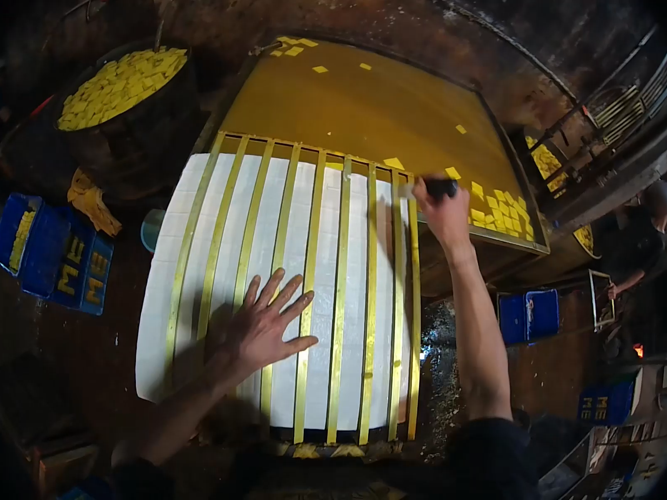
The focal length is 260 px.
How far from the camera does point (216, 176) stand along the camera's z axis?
461mm

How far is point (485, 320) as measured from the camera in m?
0.30

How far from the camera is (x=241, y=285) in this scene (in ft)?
1.32

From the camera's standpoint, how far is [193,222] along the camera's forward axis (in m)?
0.41

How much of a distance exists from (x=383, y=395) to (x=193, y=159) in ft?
1.95

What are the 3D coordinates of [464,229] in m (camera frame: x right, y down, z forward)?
(0.187, -0.030, 0.333)

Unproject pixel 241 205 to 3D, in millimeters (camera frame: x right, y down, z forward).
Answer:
(-174, -84, 461)

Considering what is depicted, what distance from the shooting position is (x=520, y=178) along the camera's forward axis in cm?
87.9

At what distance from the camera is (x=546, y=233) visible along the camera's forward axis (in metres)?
0.77

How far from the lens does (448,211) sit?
0.33 m

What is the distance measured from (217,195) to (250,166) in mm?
89

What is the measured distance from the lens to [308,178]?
0.51 metres

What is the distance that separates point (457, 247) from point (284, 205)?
0.31 m

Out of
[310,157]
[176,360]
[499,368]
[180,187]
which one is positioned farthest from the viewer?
[310,157]

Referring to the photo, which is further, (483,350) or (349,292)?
(349,292)

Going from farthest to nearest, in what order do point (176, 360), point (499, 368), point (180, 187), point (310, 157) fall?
point (310, 157) → point (180, 187) → point (176, 360) → point (499, 368)

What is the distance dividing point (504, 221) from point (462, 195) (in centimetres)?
62.2

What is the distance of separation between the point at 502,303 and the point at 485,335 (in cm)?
153.7

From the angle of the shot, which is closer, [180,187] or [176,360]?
[176,360]

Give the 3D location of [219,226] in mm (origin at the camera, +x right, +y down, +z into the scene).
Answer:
(-199, -40, 418)

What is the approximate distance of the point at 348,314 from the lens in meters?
0.45

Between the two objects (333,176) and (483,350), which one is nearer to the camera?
(483,350)

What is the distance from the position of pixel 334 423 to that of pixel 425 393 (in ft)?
4.10
